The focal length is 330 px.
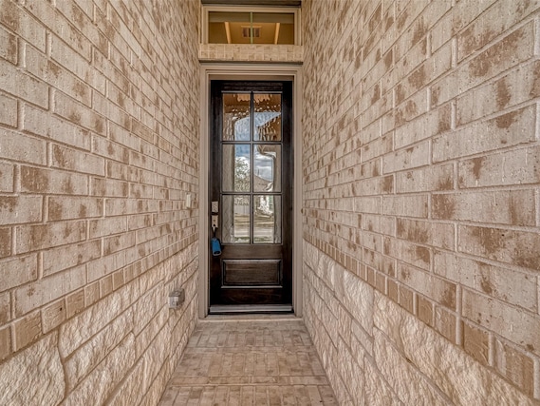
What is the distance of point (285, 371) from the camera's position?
2.20m

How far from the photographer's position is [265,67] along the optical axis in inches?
124

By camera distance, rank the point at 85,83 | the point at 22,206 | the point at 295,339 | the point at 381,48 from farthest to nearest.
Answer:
the point at 295,339, the point at 381,48, the point at 85,83, the point at 22,206

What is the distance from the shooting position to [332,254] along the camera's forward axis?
6.43 feet

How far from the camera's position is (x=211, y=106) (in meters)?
3.29

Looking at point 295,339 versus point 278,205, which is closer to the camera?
point 295,339

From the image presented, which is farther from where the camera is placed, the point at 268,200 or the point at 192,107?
the point at 268,200

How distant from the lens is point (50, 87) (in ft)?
2.82

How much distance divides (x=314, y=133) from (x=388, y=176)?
1.43m

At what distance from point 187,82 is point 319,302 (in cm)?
193

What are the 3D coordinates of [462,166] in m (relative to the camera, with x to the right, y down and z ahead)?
(0.45, -0.08, 0.79)

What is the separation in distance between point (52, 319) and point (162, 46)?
1.56m

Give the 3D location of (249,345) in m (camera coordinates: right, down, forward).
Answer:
(-0.16, 1.10, 2.57)

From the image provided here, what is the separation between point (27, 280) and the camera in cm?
77

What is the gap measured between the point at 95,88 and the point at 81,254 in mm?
540

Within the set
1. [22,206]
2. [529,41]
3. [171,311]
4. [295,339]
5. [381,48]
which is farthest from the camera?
[295,339]

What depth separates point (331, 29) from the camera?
2031 mm

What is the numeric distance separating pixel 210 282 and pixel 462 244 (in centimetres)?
283

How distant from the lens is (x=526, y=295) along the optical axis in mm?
617

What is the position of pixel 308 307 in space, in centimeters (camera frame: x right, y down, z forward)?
(32, 86, 275)

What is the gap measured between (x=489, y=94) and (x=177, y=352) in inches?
88.8

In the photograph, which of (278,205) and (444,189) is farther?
(278,205)

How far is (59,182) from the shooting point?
2.95 feet
